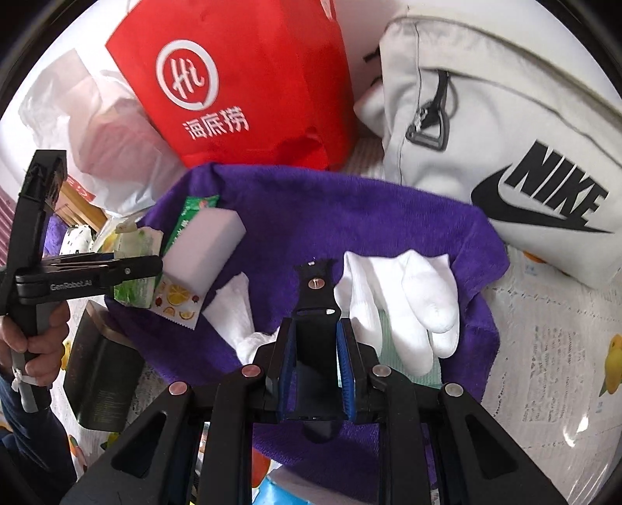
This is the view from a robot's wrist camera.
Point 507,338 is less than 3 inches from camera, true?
no
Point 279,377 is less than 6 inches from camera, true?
yes
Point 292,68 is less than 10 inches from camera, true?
yes
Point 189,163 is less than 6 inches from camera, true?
no
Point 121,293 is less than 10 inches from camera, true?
yes
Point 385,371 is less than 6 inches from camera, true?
yes
